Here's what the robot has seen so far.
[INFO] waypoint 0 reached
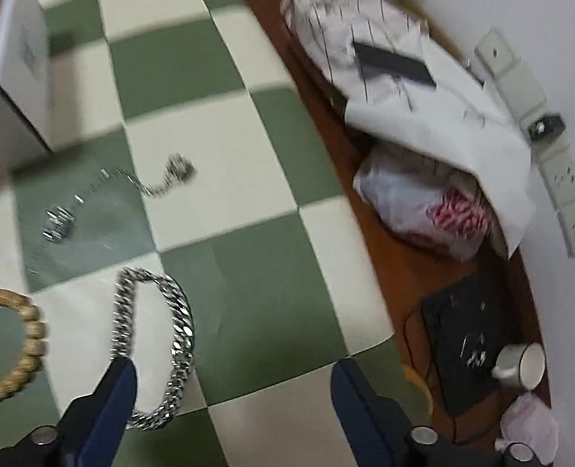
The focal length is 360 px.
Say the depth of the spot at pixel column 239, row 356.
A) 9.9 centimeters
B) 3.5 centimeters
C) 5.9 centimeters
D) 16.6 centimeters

D

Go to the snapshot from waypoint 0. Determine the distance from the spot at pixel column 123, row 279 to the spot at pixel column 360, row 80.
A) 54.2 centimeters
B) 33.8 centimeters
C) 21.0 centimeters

A

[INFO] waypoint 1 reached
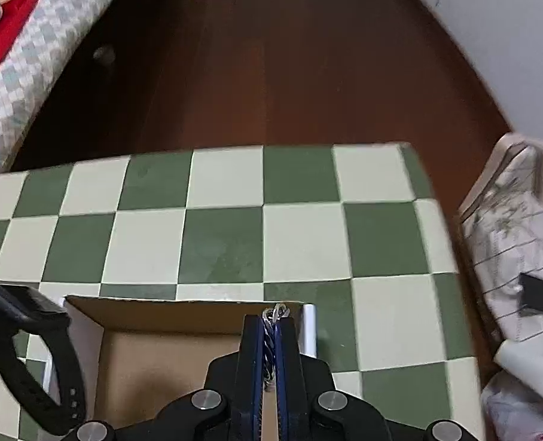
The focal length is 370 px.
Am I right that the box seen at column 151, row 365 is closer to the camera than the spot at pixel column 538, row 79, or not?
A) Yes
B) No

A

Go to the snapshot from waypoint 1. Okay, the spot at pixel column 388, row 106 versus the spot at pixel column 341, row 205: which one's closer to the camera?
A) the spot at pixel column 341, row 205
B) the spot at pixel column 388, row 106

A

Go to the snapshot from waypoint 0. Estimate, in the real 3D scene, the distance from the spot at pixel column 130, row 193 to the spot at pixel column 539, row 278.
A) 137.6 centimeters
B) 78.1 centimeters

B

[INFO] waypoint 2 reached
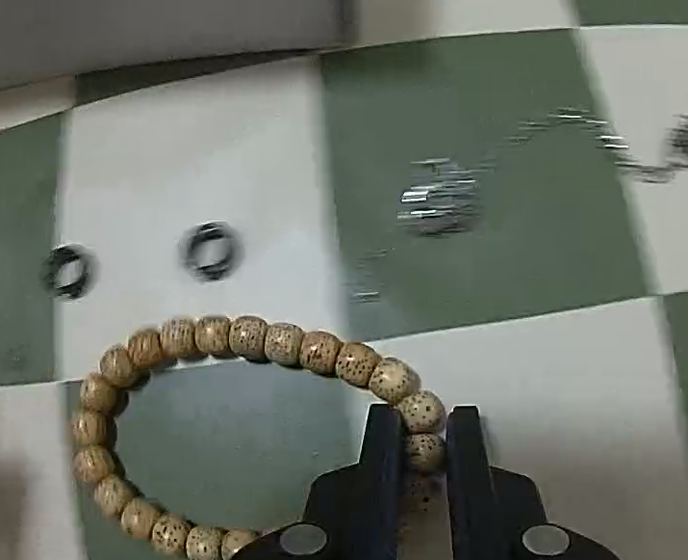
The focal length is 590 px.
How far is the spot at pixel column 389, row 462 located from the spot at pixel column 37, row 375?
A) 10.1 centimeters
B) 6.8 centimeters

A

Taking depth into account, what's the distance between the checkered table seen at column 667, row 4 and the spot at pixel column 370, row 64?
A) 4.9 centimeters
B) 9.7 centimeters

B

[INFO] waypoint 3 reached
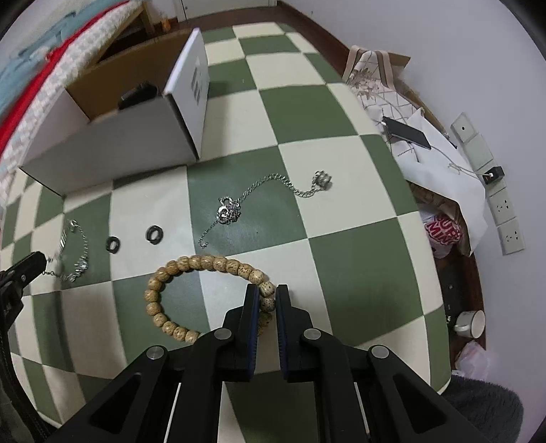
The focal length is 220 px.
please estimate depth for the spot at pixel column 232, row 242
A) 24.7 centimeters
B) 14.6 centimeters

B

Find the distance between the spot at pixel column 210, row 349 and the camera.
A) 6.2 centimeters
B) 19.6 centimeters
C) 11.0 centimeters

A

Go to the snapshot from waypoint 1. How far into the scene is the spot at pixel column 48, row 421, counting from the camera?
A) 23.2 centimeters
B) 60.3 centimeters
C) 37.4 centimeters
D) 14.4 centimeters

D

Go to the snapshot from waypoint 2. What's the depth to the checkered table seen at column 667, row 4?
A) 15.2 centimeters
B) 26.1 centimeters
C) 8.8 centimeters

A

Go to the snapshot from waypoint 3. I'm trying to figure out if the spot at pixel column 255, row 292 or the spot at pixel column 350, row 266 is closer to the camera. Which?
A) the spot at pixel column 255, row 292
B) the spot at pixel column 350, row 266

A

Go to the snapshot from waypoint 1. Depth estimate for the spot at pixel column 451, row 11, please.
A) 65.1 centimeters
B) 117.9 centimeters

B

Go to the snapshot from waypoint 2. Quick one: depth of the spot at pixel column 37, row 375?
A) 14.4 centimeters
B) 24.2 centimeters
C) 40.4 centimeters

A

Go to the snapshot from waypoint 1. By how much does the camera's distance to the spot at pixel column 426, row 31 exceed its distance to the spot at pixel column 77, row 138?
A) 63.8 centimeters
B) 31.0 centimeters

B

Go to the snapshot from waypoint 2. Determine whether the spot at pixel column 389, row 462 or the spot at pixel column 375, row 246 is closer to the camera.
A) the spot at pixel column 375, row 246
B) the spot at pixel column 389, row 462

B

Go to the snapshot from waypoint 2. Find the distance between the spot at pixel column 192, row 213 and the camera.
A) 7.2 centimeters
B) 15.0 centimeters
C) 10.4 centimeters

B

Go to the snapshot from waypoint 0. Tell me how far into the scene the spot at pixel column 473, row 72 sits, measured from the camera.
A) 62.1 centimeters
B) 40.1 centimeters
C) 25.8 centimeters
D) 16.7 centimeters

A

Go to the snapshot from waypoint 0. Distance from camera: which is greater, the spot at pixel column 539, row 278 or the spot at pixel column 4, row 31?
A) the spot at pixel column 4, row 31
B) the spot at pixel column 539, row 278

B

